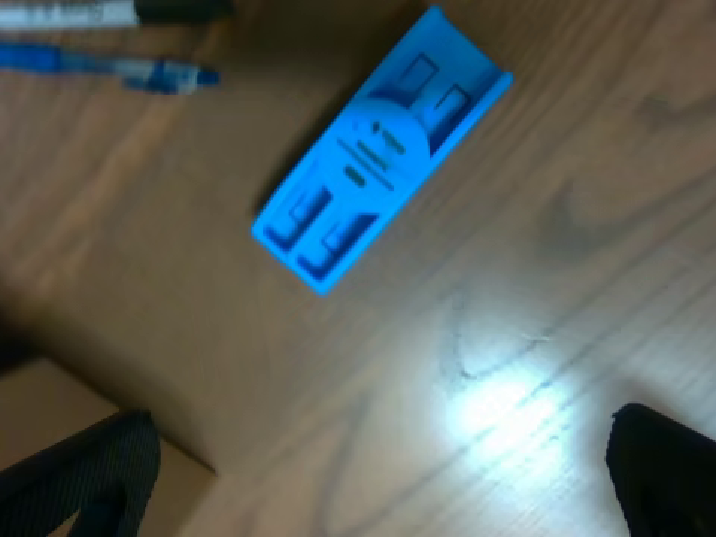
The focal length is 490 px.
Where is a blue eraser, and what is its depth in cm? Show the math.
Pixel: (436, 84)
Edges: (282, 260), (472, 43)
Size in the image = √((472 − 282)² + (260 − 43)²) = 288 px
True size ≈ 14.3 cm
Distance from the camera = focal length × true size ÷ size in the image = 490 × 14.3 ÷ 288 = 24.3 cm
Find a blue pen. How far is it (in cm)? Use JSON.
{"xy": [161, 76], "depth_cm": 25.3}
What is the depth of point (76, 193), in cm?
27.9
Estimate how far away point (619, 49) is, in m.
0.234
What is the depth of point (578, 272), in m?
0.256
